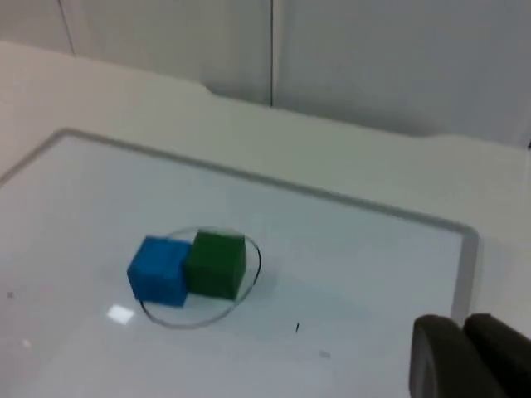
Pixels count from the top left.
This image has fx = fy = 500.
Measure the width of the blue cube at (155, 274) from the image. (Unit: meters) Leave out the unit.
0.050
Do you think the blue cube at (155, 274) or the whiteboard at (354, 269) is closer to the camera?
blue cube
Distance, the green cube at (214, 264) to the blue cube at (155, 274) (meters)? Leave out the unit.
0.055
